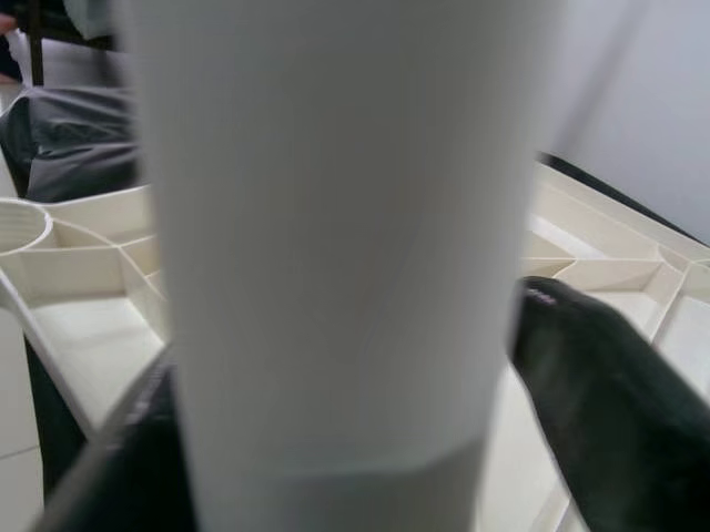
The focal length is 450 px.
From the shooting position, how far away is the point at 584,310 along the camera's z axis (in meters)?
0.071

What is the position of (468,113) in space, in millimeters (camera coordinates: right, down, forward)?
(17, -21, 66)

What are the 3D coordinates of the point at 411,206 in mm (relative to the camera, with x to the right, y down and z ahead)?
(7, -7, 55)

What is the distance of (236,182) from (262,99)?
0.011 m

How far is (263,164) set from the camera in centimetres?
5.2

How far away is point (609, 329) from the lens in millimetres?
68

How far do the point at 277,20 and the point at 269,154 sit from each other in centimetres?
1.4

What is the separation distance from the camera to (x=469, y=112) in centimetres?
6.7

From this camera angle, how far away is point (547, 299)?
74 millimetres

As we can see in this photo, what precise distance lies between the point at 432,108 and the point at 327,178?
0.048 ft

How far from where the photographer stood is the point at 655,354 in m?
0.066

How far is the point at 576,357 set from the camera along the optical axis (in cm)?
6.9

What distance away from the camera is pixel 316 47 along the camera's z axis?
0.048 metres

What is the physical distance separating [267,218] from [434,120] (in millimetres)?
23

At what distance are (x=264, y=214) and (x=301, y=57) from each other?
0.059 feet

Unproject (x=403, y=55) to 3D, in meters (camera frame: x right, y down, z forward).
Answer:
(0.005, -0.022, 0.049)

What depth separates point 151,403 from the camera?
60 millimetres

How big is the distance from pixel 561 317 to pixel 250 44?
6.0cm
